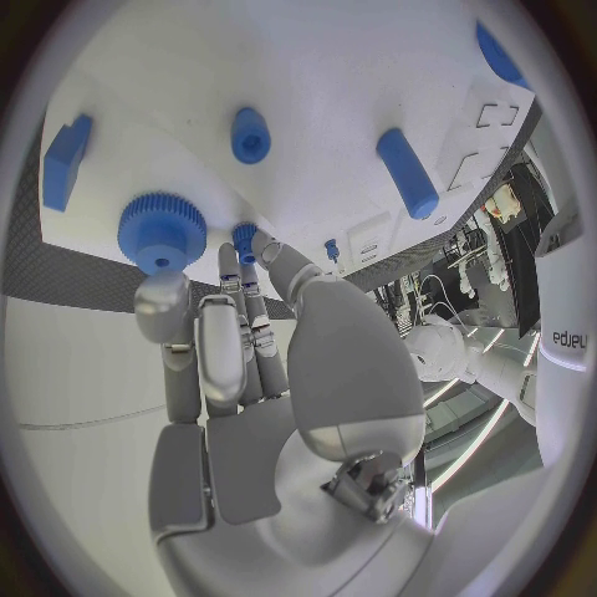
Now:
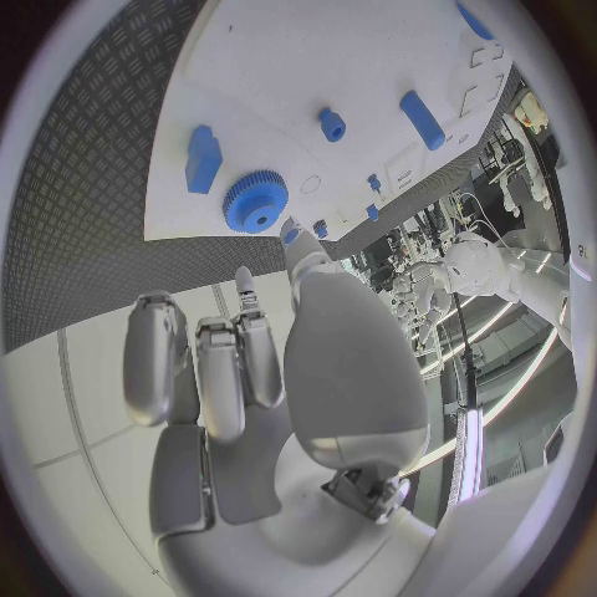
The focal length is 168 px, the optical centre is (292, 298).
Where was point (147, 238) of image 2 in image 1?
[44, 239]
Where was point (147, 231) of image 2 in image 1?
[44, 230]
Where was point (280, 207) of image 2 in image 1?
[192, 254]
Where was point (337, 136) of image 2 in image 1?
[255, 153]
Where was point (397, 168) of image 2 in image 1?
[361, 238]
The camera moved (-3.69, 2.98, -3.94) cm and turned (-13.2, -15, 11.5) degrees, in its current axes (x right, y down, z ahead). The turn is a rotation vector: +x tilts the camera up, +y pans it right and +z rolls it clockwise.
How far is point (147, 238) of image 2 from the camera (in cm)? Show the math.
In image 1: (44, 239)
Lens distortion: too large to triangulate
Depth by eye ≈ 11.1 cm
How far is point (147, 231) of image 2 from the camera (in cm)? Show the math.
In image 1: (44, 230)
Lens distortion: too large to triangulate
Depth by eye ≈ 10.6 cm
